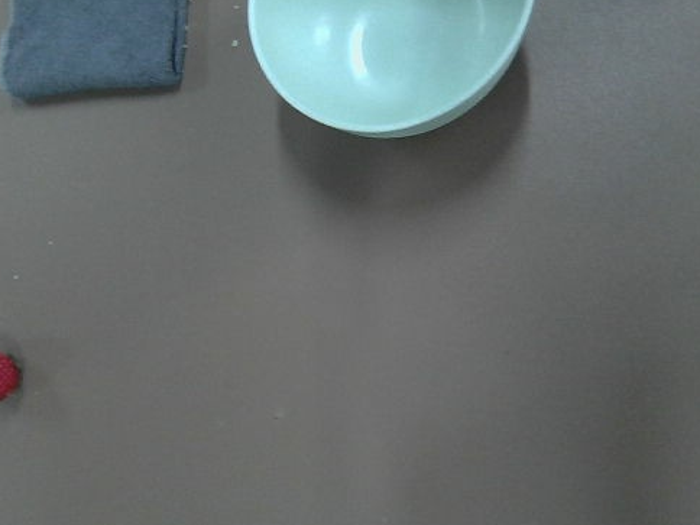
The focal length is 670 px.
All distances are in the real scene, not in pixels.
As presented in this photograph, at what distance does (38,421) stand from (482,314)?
27.0cm

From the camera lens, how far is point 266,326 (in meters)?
0.364

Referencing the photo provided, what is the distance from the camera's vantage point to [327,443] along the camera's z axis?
34.5 cm

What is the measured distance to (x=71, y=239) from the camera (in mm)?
410

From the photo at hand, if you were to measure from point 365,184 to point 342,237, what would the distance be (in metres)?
0.031

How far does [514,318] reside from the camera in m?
0.324

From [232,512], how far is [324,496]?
0.176 ft

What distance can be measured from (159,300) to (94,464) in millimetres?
102

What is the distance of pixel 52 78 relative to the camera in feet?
1.354

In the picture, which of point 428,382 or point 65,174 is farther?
point 65,174

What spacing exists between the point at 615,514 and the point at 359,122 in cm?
22.4

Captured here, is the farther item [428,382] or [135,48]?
[135,48]

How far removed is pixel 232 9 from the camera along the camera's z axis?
39.7cm

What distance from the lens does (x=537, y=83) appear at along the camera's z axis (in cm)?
33.6

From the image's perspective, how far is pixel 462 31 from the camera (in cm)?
34.7

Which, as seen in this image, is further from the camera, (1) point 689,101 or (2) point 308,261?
(2) point 308,261

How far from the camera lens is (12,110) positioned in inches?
17.23

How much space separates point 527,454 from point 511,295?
0.252 ft

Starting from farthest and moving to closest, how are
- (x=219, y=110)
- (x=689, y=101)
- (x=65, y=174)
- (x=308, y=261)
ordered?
(x=65, y=174) > (x=219, y=110) > (x=308, y=261) > (x=689, y=101)

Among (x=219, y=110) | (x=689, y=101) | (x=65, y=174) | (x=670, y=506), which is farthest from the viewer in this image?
(x=65, y=174)

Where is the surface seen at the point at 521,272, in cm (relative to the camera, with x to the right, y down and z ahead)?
(8.4, 0.5, 32.6)

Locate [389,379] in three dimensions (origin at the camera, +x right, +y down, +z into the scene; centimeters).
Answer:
(2.0, 6.0, 33.9)

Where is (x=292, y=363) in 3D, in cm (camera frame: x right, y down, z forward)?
(-3.0, 5.4, 35.6)
